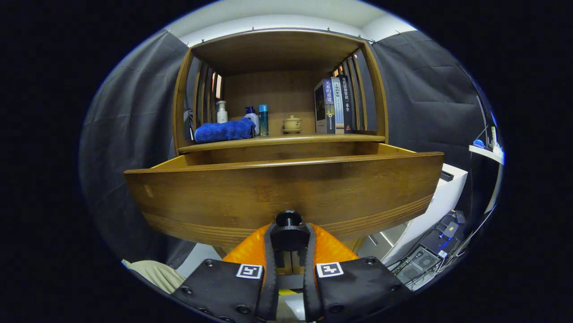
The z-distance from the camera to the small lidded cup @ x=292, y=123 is 575mm.
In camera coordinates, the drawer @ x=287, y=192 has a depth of 152mm.
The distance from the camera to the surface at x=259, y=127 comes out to 596mm.
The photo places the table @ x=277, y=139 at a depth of 316mm.
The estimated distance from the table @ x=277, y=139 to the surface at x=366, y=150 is 262mm.
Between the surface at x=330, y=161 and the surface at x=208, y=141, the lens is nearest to the surface at x=330, y=161.
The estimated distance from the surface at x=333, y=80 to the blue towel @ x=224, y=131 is 438mm.
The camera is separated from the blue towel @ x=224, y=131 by 366mm.
